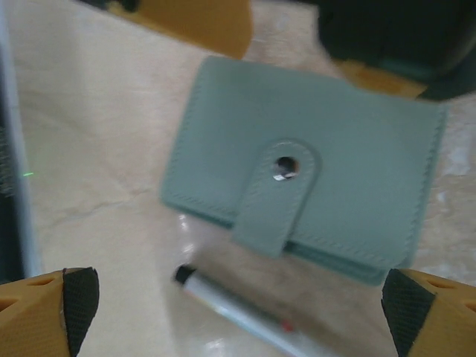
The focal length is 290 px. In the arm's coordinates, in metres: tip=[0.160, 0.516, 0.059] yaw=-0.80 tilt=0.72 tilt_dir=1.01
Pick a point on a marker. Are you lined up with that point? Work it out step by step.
Marker: at (275, 331)
Spot straight below the gripper: (259, 276)
Offset right in the picture: about 0.007 m
Offset up in the picture: about -0.023 m
Picture right, in the arm's axes = (cos(yaw), sin(yaw)) = (cos(-0.80), sin(-0.80)) = (0.697, -0.717)
Picture up, in the arm's axes = (-sin(yaw), cos(yaw)) = (0.717, 0.697)
Move = offset right * picture right + offset up * picture up = 0.007 * (0.697, -0.717) + (-0.023) * (0.717, 0.697) = (-0.012, -0.021) m
Target = tip + move = (0.160, 0.516) + (-0.012, -0.021) = (0.148, 0.495) m
Length of the move = sqrt((-0.012)^2 + (-0.021)^2) = 0.024 m
Lined up (within 0.02 m)? 0.024 >= 0.02, so no
